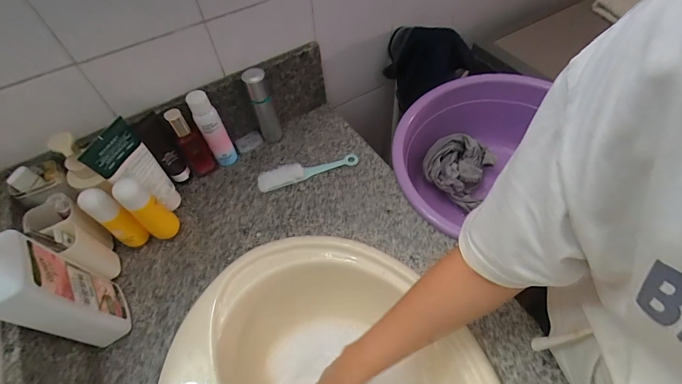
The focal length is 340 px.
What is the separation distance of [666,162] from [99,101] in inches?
28.00

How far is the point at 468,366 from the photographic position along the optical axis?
1.558 ft

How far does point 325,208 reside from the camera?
25.70 inches

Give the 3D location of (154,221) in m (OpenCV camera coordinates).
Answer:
(-0.320, 0.050, 0.577)

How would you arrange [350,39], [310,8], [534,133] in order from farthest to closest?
[350,39]
[310,8]
[534,133]

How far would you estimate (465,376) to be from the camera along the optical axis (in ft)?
1.565

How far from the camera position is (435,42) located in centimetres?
75.7

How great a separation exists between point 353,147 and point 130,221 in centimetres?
44.0

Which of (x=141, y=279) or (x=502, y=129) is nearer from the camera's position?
(x=141, y=279)

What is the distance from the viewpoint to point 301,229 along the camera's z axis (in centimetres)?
62.4

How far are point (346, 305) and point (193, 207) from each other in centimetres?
35.4

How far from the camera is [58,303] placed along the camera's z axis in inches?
16.41

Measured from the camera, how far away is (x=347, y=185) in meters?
0.673

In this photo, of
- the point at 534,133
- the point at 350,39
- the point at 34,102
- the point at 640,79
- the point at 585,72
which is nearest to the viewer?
the point at 640,79

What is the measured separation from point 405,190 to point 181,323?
455 millimetres

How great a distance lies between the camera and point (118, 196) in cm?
51.5

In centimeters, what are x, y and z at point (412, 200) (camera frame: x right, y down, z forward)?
(13.8, 1.7, 64.8)

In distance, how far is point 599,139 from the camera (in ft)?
0.701

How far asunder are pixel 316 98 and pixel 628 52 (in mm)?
642

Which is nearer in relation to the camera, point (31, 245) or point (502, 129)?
point (31, 245)

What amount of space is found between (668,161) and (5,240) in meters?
0.612

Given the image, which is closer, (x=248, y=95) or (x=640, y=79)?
(x=640, y=79)

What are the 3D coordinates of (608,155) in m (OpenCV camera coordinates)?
(0.169, -0.023, 0.212)
